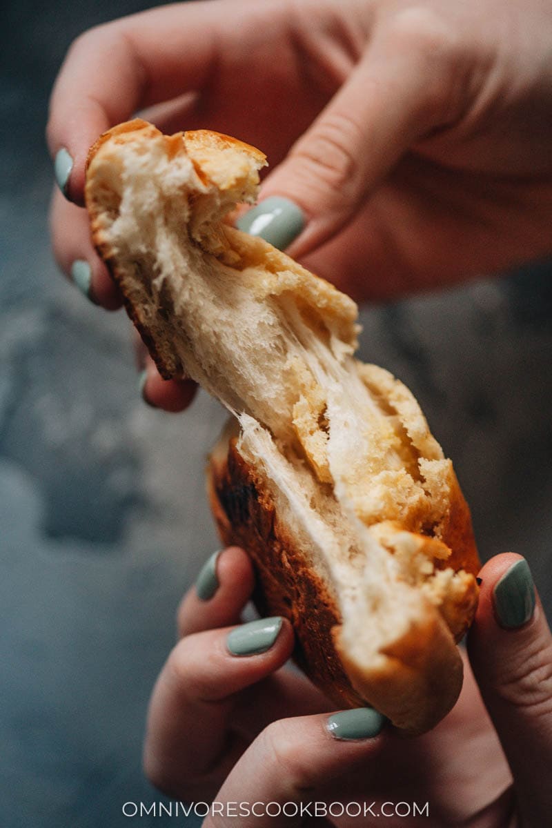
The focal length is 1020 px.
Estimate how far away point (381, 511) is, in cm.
20.6
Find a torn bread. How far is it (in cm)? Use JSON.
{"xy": [293, 426], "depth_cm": 22.1}
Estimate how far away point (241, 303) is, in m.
0.217
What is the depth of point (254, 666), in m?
0.251
